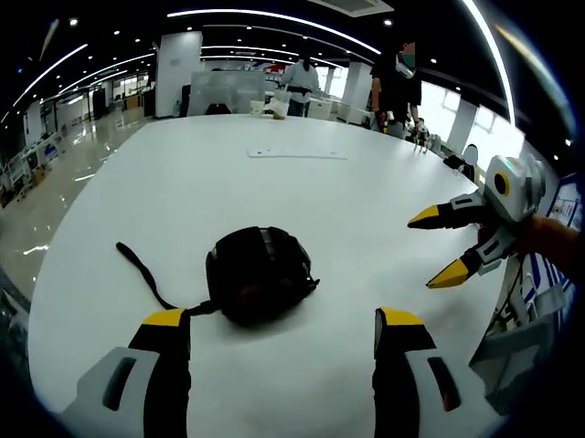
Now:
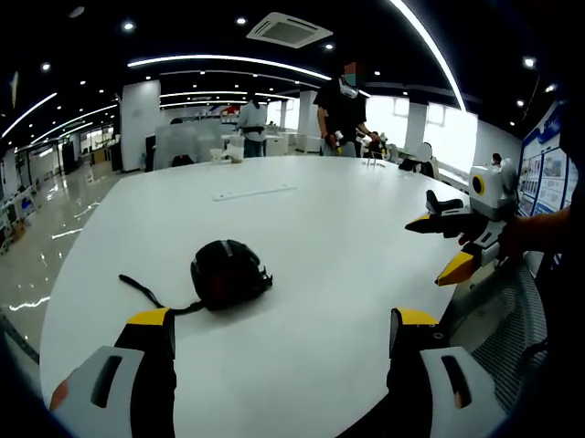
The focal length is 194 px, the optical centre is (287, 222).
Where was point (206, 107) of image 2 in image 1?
[249, 62]
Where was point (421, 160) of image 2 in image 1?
[466, 161]
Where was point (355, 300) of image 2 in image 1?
hidden
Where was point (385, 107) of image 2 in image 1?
[435, 96]
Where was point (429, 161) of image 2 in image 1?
[473, 165]
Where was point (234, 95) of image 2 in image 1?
[280, 54]
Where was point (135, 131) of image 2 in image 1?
[172, 79]
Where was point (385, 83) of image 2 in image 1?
[440, 73]
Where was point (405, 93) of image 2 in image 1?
[458, 88]
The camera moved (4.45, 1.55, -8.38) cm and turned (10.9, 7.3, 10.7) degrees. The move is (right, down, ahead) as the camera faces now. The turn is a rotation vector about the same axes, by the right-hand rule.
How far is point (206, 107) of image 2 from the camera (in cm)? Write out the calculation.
In image 1: (249, 62)
Lens distortion: too large to triangulate
Estimated depth ≈ 547.5 cm
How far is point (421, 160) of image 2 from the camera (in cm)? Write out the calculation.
In image 1: (466, 161)
Lens distortion: too large to triangulate
Estimated depth ≈ 166.0 cm
